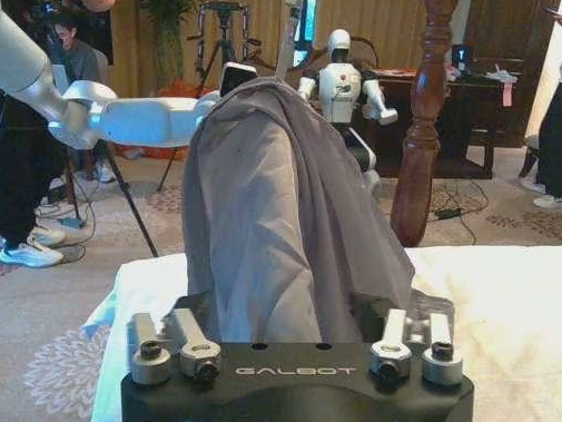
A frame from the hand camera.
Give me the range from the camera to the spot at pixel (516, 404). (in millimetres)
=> 603 mm
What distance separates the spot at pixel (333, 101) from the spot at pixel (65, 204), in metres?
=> 1.843 m
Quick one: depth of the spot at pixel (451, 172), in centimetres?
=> 374.9 cm
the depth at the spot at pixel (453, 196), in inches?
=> 131.0 in
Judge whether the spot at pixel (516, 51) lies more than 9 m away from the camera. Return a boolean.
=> False
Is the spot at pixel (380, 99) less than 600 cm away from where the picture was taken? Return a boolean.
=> True
